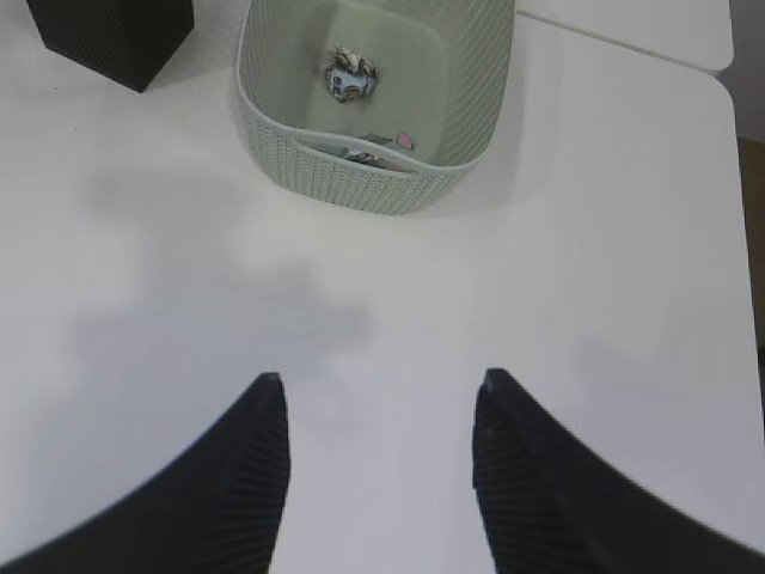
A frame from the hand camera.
Quick check: width of the small scrap seen at (352,74)? In centimeters, please. Round it. Just the number.
Answer:
4
Between the basket seen at (439,53) and the small scrap seen at (352,74), what's the distance? In centimeters, please. Round it. Just the number.
Answer:
8
